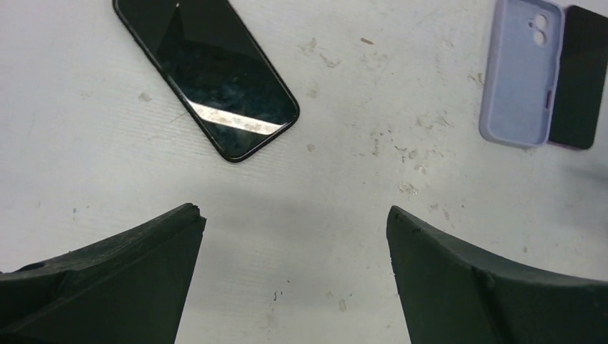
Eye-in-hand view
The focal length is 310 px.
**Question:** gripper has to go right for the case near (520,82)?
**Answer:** yes

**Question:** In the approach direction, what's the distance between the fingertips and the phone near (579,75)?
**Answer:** About 21.7 cm, forward only.

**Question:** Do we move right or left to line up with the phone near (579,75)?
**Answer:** Hmm, right.

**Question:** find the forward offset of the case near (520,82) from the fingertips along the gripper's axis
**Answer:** About 19.7 cm along the axis.

